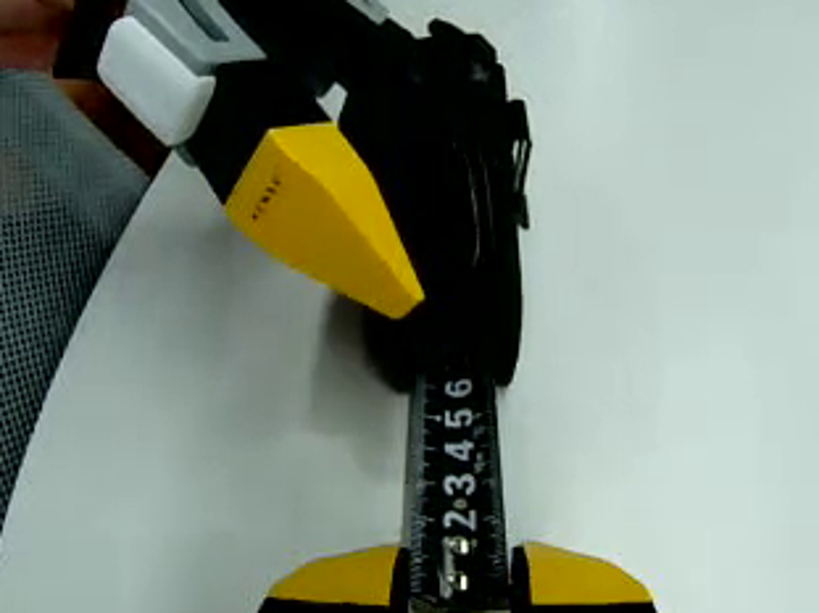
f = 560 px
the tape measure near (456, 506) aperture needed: 2 centimetres
